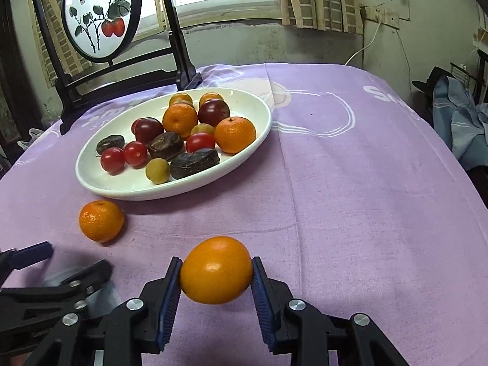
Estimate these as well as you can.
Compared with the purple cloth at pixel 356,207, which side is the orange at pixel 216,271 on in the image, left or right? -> left
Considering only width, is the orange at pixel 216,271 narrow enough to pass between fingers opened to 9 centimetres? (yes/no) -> Yes.
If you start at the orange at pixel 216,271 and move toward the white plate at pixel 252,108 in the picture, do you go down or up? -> up
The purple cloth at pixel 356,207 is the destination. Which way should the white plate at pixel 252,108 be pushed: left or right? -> right
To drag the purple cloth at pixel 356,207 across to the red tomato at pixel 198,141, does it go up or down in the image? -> up
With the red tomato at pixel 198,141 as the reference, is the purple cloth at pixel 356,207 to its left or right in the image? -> right
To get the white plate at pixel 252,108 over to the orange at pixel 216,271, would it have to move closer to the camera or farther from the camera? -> closer
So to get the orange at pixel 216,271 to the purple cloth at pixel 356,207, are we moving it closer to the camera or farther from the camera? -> farther
